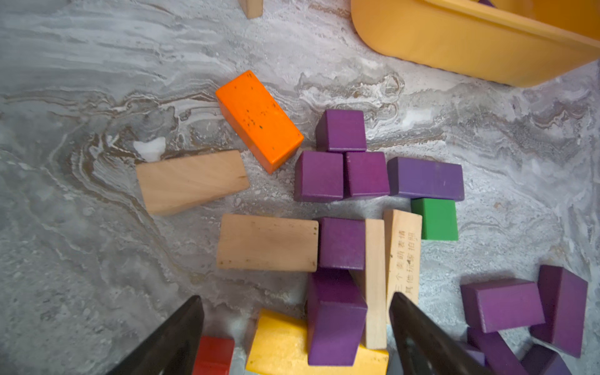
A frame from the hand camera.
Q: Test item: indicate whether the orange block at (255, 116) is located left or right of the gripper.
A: left
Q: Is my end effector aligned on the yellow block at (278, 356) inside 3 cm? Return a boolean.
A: false
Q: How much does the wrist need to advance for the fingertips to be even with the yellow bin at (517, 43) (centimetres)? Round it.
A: 13
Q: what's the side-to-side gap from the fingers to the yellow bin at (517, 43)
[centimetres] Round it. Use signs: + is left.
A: -17
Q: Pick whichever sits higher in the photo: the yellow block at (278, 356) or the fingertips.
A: the fingertips
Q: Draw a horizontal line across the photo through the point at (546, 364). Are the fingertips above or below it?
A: above
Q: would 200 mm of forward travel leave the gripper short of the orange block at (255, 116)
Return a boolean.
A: false
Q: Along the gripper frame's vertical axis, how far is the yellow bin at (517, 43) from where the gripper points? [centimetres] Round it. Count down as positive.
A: -11
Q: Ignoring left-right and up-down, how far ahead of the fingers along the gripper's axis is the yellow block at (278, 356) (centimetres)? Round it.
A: 1
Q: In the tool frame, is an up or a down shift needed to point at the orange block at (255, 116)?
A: up
